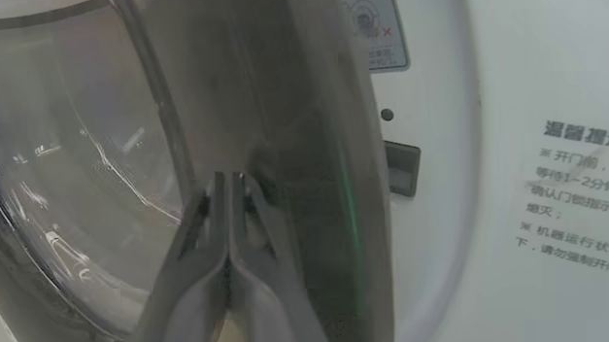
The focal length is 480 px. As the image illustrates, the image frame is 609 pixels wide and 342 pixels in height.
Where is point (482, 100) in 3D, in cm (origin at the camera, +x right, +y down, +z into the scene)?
(5.7, -2.4, 17.1)

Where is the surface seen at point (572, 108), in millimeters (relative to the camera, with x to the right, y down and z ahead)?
(72, -17, 144)

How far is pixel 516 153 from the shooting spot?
16.6 cm

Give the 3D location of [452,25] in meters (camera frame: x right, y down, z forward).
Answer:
(0.047, -0.048, 0.166)

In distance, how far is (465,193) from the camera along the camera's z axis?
0.187 meters

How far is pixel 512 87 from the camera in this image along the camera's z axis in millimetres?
160

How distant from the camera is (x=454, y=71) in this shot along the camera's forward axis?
0.566 feet

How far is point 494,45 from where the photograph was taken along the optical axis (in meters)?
0.158

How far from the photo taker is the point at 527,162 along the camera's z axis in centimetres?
16.3

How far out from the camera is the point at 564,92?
0.473 ft

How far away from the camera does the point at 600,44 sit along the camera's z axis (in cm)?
13.4

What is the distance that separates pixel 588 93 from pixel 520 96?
0.067 feet

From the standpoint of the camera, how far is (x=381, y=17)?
174 millimetres
